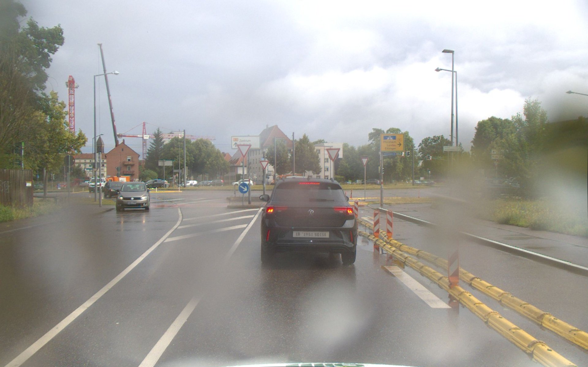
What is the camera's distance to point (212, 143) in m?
26.7

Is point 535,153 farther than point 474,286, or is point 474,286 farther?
point 535,153

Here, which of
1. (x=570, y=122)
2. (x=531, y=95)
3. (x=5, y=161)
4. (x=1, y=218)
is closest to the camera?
(x=1, y=218)

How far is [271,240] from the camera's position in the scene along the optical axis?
8.59 metres

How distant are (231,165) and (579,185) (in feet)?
68.9

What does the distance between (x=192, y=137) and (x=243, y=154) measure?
4.99 m

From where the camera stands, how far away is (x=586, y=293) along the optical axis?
6779mm

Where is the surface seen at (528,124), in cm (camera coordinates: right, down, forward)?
(1446, -335, 3121)

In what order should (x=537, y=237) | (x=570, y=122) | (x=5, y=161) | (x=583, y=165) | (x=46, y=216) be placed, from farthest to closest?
(x=570, y=122)
(x=583, y=165)
(x=46, y=216)
(x=5, y=161)
(x=537, y=237)

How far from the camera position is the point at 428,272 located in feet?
23.4

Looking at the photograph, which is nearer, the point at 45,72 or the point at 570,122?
the point at 45,72

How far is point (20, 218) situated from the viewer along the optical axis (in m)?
20.8

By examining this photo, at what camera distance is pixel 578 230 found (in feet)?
42.2

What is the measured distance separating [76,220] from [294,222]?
54.5 ft

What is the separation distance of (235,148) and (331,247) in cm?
2331

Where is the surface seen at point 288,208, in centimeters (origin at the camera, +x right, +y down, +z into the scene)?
(-19, 46, 857)

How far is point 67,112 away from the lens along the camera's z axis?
4226 cm

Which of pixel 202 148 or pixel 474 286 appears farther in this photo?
pixel 202 148

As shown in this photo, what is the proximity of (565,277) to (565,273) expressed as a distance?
448mm

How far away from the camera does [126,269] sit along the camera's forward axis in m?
8.66

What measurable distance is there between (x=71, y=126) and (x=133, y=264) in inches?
1488

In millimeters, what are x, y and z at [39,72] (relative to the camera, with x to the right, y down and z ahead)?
(-15305, -6055, 29128)

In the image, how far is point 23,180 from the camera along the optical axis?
2263cm
